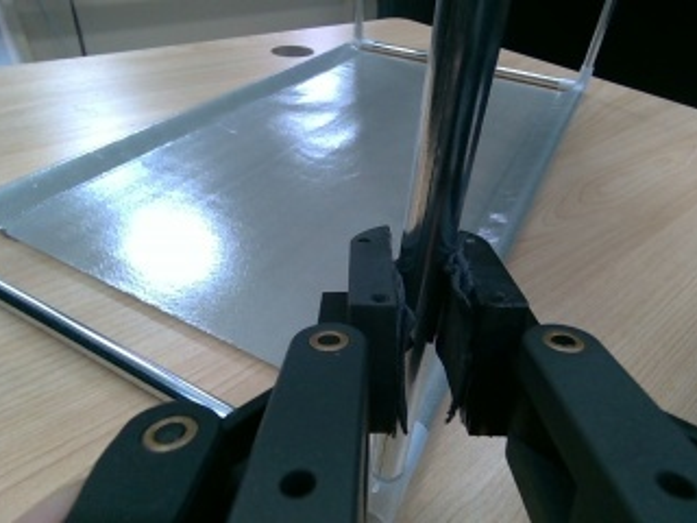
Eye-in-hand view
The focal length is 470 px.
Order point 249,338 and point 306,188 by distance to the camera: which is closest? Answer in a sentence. In the comparison between point 249,338 and point 306,188, the closer to the camera is point 249,338.
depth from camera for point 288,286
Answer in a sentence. Point 288,286 appears at a camera distance of 230 mm.
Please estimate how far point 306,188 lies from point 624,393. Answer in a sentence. A straight line from point 306,188 to point 624,393 would be 259 mm long.
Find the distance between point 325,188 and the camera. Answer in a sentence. Point 325,188 appears at a camera distance of 304 mm.
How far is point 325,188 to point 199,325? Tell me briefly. Straight-line distance, point 325,188 to point 199,325: 132 mm.
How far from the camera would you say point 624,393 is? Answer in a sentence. From where the picture was taken, point 624,393 is about 61 mm away.
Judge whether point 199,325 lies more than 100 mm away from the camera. Yes
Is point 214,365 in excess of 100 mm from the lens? Yes
